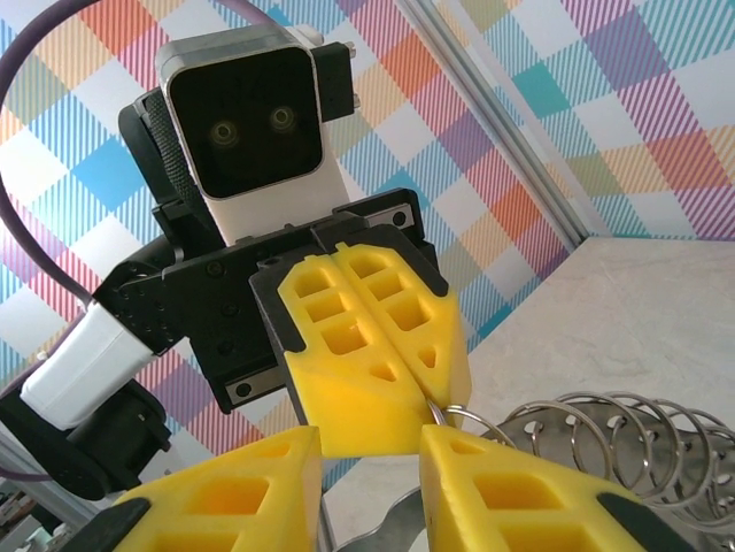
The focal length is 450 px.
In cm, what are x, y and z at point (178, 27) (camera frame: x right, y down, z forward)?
(-29.9, -40.7, 72.8)

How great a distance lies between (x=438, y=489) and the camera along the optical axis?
74 mm

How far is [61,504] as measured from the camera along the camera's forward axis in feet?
2.066

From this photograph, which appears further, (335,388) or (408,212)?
(408,212)

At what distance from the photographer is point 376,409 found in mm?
105

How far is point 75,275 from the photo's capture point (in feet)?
2.397

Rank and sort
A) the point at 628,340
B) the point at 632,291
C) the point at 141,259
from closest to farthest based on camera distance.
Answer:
the point at 141,259, the point at 628,340, the point at 632,291

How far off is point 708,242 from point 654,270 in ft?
0.257

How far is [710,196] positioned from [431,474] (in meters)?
0.732

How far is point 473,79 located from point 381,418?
2.788 feet

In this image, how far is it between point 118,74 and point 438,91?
546 millimetres

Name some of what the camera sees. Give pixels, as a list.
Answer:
- rings (597, 431)

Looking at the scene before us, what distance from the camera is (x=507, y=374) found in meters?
0.721

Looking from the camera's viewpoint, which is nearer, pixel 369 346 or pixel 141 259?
pixel 369 346

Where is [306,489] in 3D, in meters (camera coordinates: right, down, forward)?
(-0.009, 0.036, 0.076)

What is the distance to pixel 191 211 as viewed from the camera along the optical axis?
22.8cm

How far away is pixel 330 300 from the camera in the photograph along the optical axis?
0.127 m

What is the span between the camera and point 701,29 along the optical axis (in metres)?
0.484
